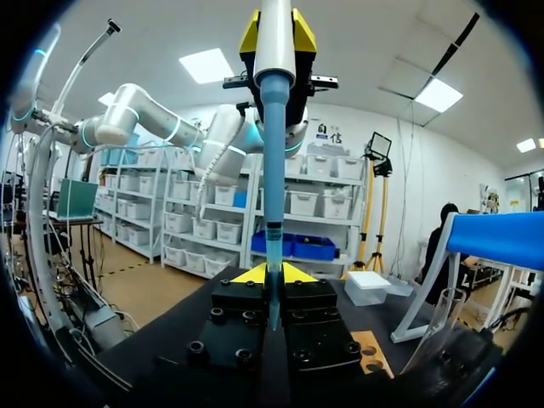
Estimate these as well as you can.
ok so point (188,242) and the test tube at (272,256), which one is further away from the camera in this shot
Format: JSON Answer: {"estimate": "point (188,242)"}
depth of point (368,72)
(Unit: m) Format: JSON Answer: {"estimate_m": 1.48}
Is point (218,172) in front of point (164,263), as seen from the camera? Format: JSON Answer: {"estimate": true}
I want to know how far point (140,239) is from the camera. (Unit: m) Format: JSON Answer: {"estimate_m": 2.16}
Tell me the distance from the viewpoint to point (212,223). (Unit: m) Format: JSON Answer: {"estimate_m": 1.93}
